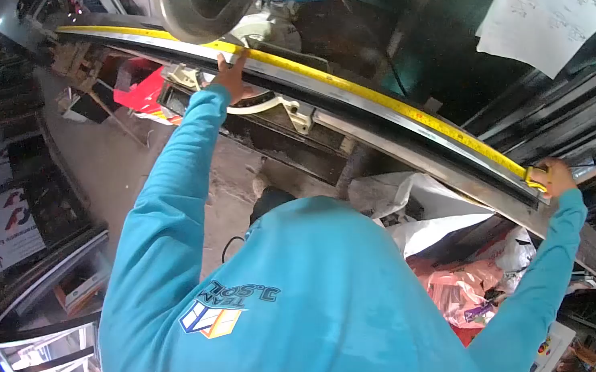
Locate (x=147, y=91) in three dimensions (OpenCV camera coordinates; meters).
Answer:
(-0.663, -0.388, 0.862)

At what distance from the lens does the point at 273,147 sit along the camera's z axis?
66.1 centimetres

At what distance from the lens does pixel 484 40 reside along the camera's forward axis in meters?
0.201

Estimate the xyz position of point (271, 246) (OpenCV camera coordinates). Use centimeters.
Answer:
(-3.7, 8.3, 33.2)

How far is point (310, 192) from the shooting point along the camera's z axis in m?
1.473

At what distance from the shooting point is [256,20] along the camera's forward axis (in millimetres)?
566

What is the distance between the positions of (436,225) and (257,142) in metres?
0.587

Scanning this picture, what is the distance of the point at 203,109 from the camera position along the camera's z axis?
38.6cm

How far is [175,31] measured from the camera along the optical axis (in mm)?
329

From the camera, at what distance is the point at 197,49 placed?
51.7cm

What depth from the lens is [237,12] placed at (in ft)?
1.297

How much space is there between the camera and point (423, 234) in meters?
0.691

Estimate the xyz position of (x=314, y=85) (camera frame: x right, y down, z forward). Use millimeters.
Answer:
(32, -215, 496)
